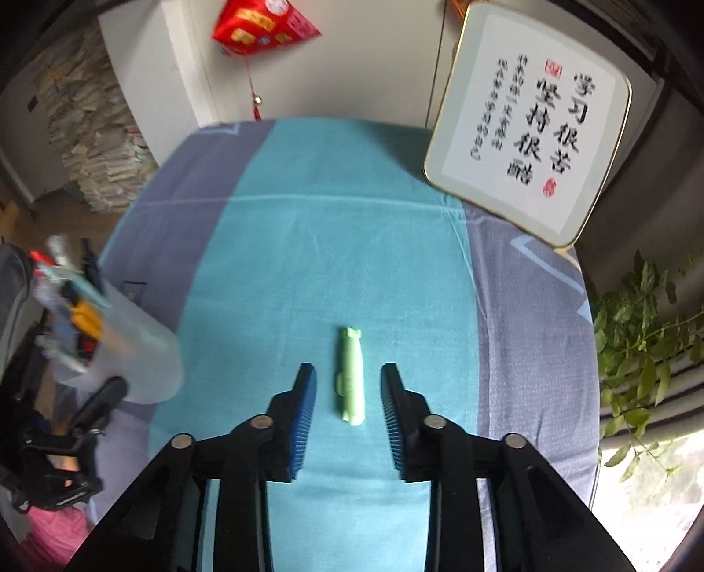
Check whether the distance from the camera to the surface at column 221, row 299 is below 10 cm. No.
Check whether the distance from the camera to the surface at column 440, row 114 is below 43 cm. Yes.
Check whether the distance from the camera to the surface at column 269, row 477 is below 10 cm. Yes.
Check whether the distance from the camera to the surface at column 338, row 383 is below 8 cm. No.
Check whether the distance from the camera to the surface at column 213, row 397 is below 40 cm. Yes.
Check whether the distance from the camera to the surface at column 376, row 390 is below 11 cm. No.
